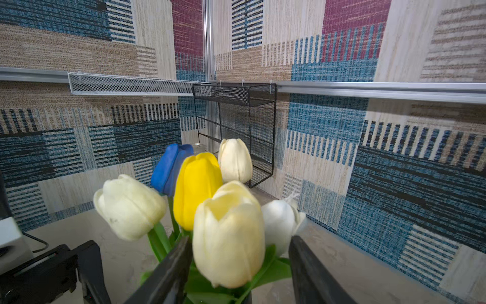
Would a student be correct in claiming the camera is closer to the flower at (228, 233) than to the cream-white tulip at (130, 205)?
A) no B) yes
B
In this frame rotated by 180 degrees, is the flower at (228, 233) to the left or right of the cream-white tulip at (130, 205)?
A) right B) left
B
If a robot cleared objects in order of distance from the camera, nearest first, would the blue tulip at (166, 172) be cleared before the flower at (228, 233)?
A) yes B) no
B
After rotating this photo by 360 degrees, is the cream-white tulip at (130, 205) to the left or right of the flower at (228, 233)?
A) left B) right
A
